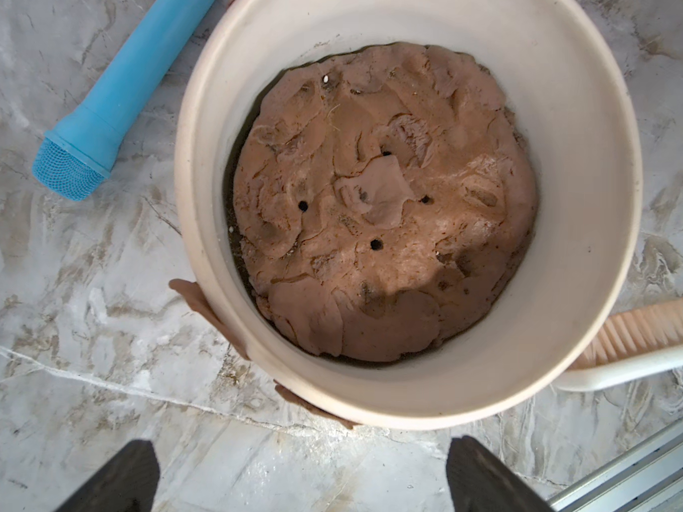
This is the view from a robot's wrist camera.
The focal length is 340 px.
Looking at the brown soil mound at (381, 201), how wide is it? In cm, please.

~17.1 centimeters

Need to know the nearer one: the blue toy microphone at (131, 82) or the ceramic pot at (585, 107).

The ceramic pot

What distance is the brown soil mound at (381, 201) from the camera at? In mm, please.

~196 millimeters

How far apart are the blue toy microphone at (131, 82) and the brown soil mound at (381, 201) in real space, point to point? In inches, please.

~8.7 inches

